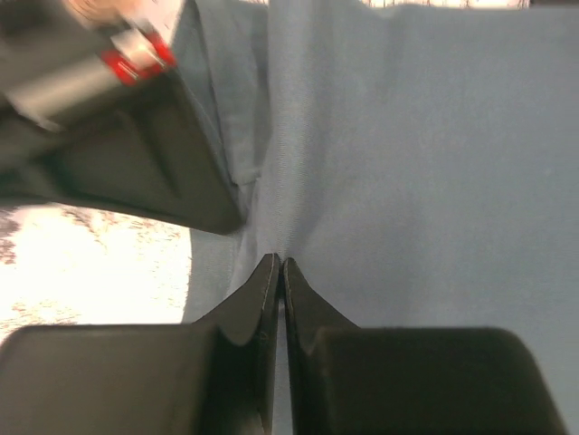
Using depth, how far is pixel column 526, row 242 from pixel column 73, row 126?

Around 23.1 cm

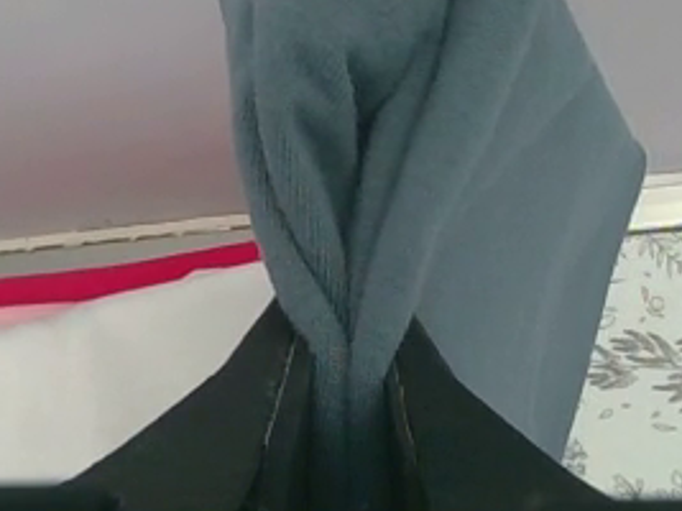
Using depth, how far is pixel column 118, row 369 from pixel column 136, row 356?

Around 0.9 cm

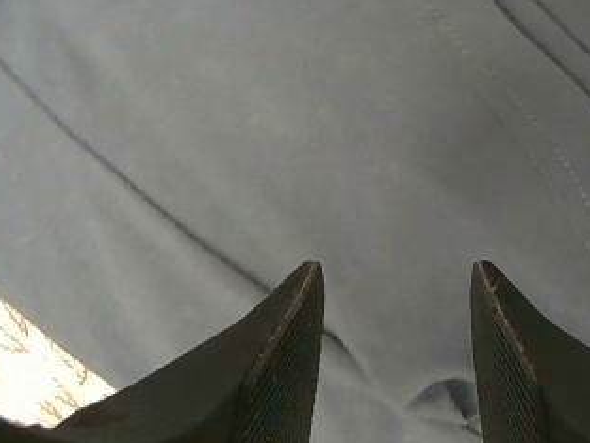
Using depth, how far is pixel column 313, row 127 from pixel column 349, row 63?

Around 2.4 cm

